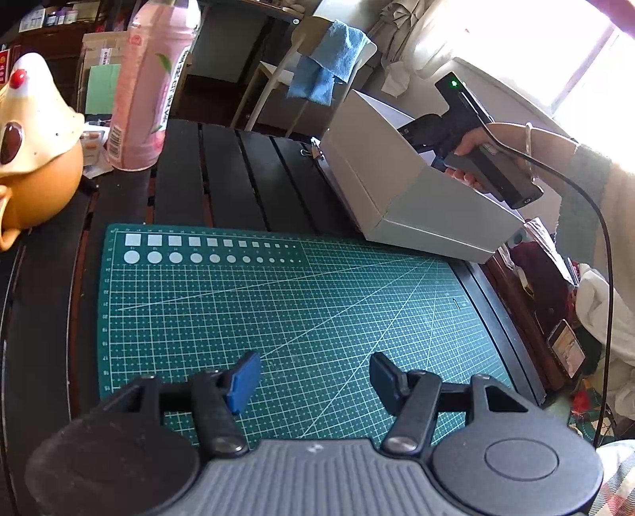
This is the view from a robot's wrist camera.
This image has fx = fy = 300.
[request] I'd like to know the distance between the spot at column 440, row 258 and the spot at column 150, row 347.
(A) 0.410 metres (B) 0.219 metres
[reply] A
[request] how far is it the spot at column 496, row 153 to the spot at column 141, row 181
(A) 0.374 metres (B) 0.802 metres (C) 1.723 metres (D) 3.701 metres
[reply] A
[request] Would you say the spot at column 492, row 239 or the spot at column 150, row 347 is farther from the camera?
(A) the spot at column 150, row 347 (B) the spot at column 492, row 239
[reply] B
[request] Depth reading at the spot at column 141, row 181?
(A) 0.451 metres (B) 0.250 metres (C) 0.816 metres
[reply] B
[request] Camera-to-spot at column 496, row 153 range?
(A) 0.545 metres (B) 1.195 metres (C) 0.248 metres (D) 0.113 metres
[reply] C
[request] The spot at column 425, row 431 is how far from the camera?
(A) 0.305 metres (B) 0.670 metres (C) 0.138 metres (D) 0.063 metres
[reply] D
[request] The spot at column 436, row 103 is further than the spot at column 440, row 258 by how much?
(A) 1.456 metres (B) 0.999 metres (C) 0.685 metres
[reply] C
